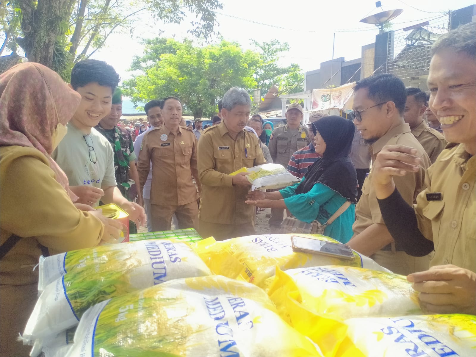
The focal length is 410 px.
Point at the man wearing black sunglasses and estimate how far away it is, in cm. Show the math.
Position in the image: (380, 134)
Edges: (382, 75), (387, 268)
Size in pixels = sqrt((387 - 382)**2 + (268 - 75)**2) = 193 px
Physical size ~ 69.4 cm
Distance from the camera = focal length * physical size / size in pixels = 410 * 69.4 / 193 = 147.4 cm
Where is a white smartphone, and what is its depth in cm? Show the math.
Position in the image: (321, 247)
Edges: (291, 241), (353, 253)
Size in pixels = sqrt((353 - 291)**2 + (253 - 241)**2) = 63 px
Physical size ~ 17.5 cm
Distance from the camera = focal length * physical size / size in pixels = 410 * 17.5 / 63 = 113.9 cm
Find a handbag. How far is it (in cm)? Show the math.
Position in the image: (311, 226)
Edges: (280, 231), (350, 205)
Size in pixels = sqrt((350 - 280)**2 + (231 - 205)**2) = 75 px
Physical size ~ 32.1 cm
Distance from the camera = focal length * physical size / size in pixels = 410 * 32.1 / 75 = 175.5 cm
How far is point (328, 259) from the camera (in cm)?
110.1
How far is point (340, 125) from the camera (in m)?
1.862
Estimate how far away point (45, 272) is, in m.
0.986
